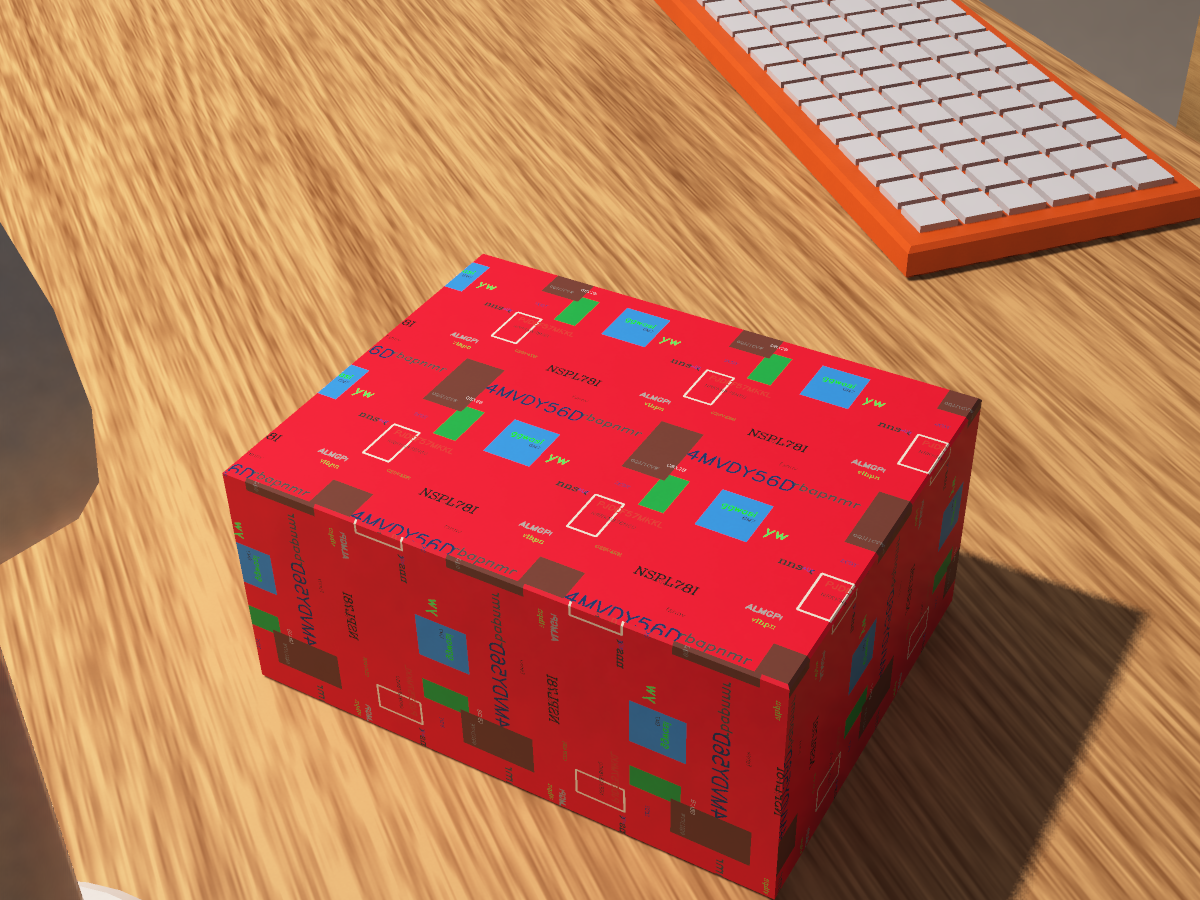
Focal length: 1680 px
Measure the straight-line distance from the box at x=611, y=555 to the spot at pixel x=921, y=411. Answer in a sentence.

The Euclidean distance from the box at x=611, y=555 to the spot at pixel x=921, y=411 measures 10.0 centimeters.

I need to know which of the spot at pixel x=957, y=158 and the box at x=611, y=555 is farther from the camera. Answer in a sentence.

Between the spot at pixel x=957, y=158 and the box at x=611, y=555, the greater distance from the camera belongs to the spot at pixel x=957, y=158.

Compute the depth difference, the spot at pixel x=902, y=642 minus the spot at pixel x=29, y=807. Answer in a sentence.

Along the optical axis, the spot at pixel x=902, y=642 is offset behind the spot at pixel x=29, y=807 by 15.9 centimeters.

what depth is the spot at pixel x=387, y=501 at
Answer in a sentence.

Looking through the camera, the spot at pixel x=387, y=501 is about 42.3 centimeters away.

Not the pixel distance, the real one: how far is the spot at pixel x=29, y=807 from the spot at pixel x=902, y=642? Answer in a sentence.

The vector from the spot at pixel x=29, y=807 to the spot at pixel x=902, y=642 has a length of 24.2 centimeters.

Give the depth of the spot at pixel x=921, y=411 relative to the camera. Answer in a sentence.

The estimated depth of the spot at pixel x=921, y=411 from the camera is 44.9 centimeters.

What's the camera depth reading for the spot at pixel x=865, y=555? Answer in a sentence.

Looking through the camera, the spot at pixel x=865, y=555 is about 40.4 centimeters away.

